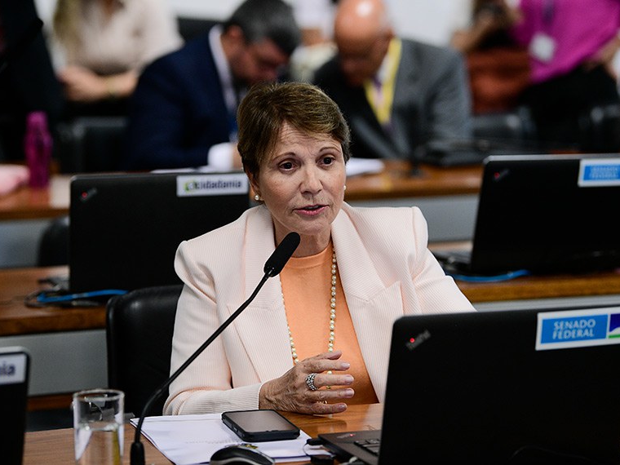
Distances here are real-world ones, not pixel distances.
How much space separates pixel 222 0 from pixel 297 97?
985 cm

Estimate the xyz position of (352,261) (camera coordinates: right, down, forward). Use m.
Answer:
(0.08, 0.06, 4.16)

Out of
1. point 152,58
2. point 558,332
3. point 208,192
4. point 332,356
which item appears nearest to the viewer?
point 558,332

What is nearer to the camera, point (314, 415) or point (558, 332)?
point (558, 332)

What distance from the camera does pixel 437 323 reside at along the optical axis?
2.72m

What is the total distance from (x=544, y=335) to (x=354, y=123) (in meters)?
6.88

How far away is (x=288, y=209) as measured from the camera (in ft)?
13.3

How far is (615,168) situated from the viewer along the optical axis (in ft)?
18.0

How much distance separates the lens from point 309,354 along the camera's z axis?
4031 mm

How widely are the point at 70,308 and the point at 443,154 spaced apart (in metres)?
4.02

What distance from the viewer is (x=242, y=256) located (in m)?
4.09

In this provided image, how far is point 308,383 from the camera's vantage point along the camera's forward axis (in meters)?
3.53

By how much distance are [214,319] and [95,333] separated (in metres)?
1.32

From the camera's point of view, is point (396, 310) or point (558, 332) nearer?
point (558, 332)

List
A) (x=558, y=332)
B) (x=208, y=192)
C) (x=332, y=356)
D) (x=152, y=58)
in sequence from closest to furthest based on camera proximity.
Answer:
(x=558, y=332)
(x=332, y=356)
(x=208, y=192)
(x=152, y=58)

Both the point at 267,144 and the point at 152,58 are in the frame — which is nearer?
the point at 267,144

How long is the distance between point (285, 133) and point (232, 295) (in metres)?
0.33

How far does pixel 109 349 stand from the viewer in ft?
14.0

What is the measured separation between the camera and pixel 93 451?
3055 millimetres

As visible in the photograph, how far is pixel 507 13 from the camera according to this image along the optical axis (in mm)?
12203

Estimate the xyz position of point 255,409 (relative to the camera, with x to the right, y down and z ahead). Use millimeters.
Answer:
(-92, 300, 3667)

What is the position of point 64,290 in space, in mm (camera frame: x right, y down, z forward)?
(-613, 143, 5379)

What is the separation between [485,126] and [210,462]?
22.8 feet
